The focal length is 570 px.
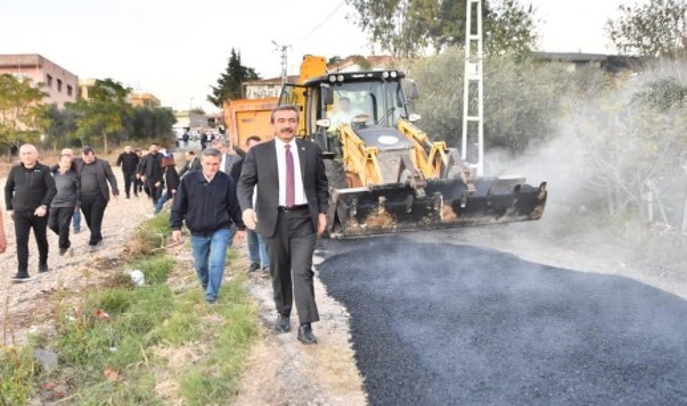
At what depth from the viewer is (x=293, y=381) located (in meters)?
3.74

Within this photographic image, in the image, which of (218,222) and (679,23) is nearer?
(218,222)

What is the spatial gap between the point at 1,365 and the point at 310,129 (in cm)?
659

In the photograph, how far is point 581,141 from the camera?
9211mm

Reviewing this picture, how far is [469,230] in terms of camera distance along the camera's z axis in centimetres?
955

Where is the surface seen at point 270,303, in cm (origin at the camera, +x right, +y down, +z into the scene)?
(-75, 103, 571)

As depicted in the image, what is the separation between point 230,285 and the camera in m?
6.11

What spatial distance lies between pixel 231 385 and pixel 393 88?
6817 mm

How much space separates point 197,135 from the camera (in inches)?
1986

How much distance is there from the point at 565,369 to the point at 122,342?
339 centimetres

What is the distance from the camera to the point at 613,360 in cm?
413

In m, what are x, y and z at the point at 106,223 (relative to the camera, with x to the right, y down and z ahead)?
(-5.19, 0.45, 12.02)

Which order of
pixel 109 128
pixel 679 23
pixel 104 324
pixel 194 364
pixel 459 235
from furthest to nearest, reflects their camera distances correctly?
pixel 109 128 → pixel 679 23 → pixel 459 235 → pixel 104 324 → pixel 194 364

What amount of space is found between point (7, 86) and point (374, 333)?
121ft

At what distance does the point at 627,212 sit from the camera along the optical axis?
9102mm

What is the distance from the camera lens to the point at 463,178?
7640 millimetres

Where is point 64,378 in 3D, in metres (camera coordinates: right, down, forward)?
(-2.05, 1.29, 3.95)

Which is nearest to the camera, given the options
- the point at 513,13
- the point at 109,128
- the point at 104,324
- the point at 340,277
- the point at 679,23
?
the point at 104,324

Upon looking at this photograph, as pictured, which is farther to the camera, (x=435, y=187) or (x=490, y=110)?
(x=490, y=110)

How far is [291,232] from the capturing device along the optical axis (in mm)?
4533

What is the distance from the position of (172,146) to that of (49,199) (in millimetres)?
40381

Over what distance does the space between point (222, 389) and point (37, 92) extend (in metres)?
37.5

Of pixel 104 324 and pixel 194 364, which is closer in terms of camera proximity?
pixel 194 364
